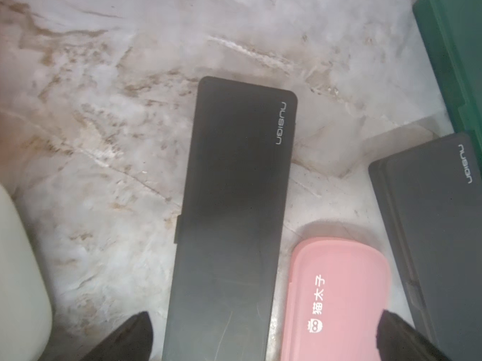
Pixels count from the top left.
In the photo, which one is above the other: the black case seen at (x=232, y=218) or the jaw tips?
the black case seen at (x=232, y=218)
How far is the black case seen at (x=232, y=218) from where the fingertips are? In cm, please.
7.8
